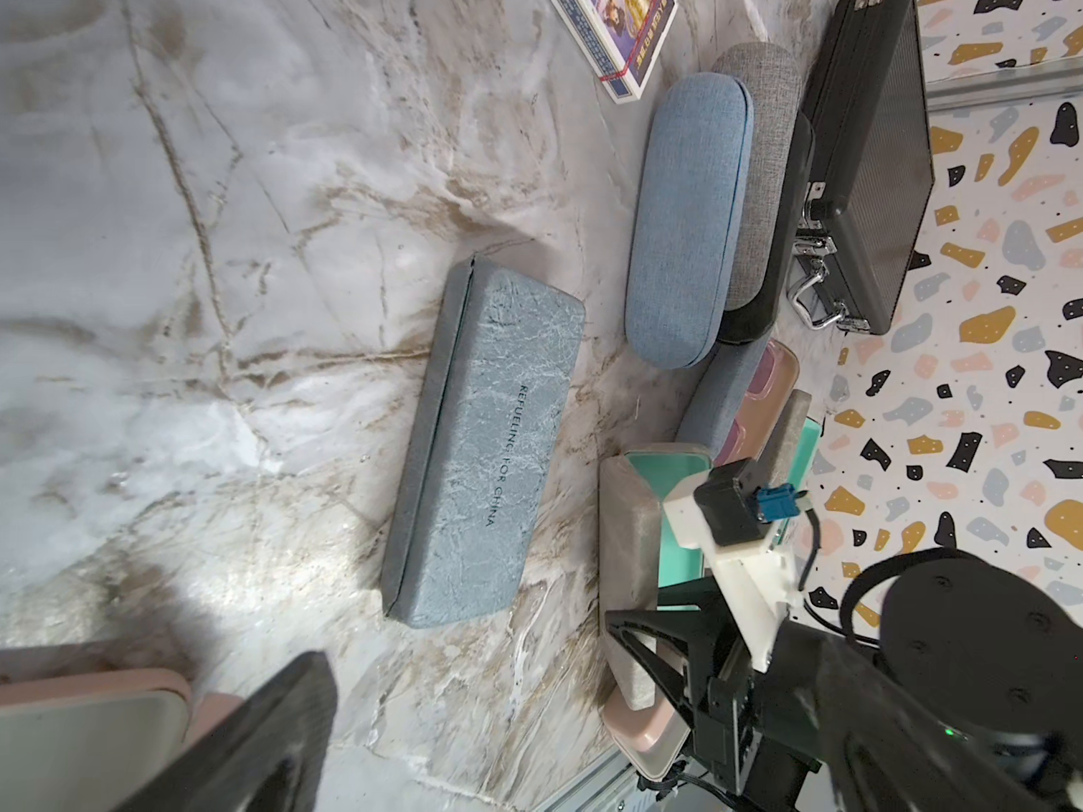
breadth of the blue case seen at [691, 204] = 6 centimeters
longest extent of the grey fabric case seen at [508, 329] = 15 centimeters
the black case seen at [867, 92] / the grey fabric case seen at [508, 329] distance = 40 centimeters
true width of the grey fabric case seen at [508, 329] = 7 centimeters
the blue case seen at [691, 204] vs the black case seen at [867, 92] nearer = the blue case
